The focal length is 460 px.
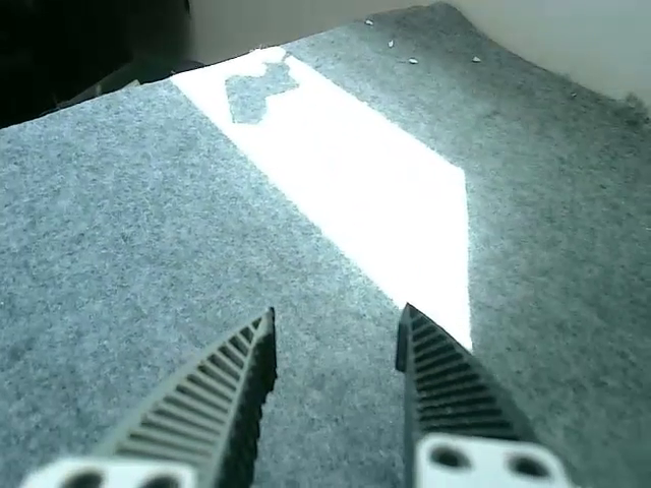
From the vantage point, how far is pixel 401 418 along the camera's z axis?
0.230 metres

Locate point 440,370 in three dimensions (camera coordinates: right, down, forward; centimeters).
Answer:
(2.6, 2.8, 10.2)

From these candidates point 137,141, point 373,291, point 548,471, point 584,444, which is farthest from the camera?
point 137,141

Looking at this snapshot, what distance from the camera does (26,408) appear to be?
22.4 centimetres

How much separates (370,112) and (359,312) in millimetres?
216

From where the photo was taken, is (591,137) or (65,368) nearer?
(65,368)

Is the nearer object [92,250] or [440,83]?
[92,250]

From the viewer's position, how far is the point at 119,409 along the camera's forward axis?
22.6 centimetres

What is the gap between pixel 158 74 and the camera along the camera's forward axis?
2.934 ft

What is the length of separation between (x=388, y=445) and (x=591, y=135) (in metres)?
0.337

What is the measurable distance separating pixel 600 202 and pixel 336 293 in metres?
0.220

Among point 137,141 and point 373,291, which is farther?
point 137,141

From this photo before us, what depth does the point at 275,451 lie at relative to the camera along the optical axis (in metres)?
0.217

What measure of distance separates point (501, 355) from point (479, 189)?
14.2cm

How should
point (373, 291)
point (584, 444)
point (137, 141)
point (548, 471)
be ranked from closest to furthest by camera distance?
point (548, 471), point (584, 444), point (373, 291), point (137, 141)

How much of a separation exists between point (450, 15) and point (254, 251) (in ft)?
1.412

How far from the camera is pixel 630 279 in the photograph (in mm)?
297

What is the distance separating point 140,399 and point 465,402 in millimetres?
188

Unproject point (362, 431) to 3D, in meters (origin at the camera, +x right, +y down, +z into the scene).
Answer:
(0.019, 0.090, 0.225)

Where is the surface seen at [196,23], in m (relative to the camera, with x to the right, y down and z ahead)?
(-0.302, -0.530, 1.097)

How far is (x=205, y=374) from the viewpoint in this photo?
0.331ft

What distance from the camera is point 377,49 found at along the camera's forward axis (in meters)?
0.495

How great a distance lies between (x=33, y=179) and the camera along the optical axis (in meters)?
0.333
